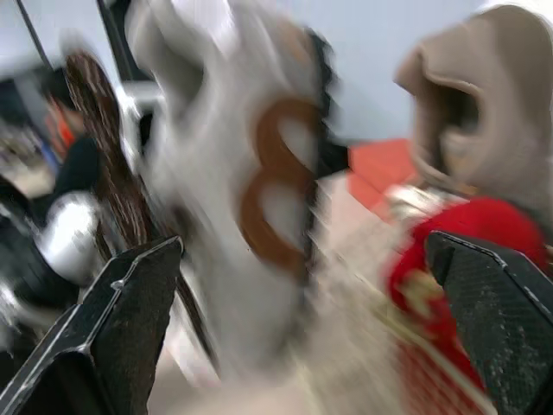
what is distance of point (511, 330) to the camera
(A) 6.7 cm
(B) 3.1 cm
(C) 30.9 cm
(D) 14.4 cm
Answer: A
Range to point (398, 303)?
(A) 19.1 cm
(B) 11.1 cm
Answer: A
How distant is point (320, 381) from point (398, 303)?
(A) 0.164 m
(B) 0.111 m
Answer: A
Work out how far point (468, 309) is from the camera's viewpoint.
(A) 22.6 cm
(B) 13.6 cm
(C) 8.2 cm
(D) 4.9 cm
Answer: C
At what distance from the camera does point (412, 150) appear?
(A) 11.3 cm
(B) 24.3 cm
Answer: B
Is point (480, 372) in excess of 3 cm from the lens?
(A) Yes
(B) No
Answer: A
